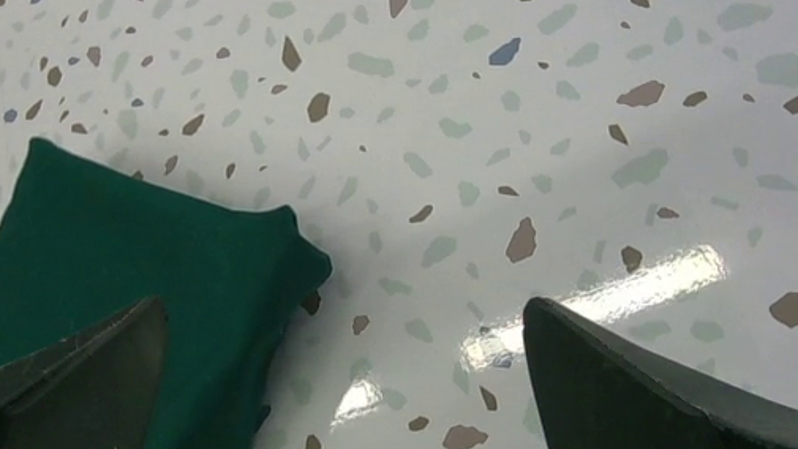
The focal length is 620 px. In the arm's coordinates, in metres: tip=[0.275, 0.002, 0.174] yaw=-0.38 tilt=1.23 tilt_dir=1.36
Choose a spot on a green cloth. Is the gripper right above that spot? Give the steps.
Green cloth: pixel (92, 241)
Where the gripper would land: (493, 376)
Offset right in the image ≈ -0.187 m
Offset up in the image ≈ 0.070 m
Image right, in the arm's axes = (cos(yaw), sin(yaw)) = (cos(-0.38), sin(-0.38)) = (0.929, -0.371)
Image up, in the arm's axes = (-sin(yaw), cos(yaw)) = (0.371, 0.929)
Move = offset right × image right + offset up × image up = -0.187 × (0.929, -0.371) + 0.070 × (0.371, 0.929) = (-0.148, 0.134) m
Goal = tip + move = (0.275, 0.002) + (-0.148, 0.134) = (0.127, 0.136) m
Distance to move = √((-0.148)² + 0.134²) = 0.200 m
Lined up (within 0.02 m)? 0.200 ≥ 0.02, so no
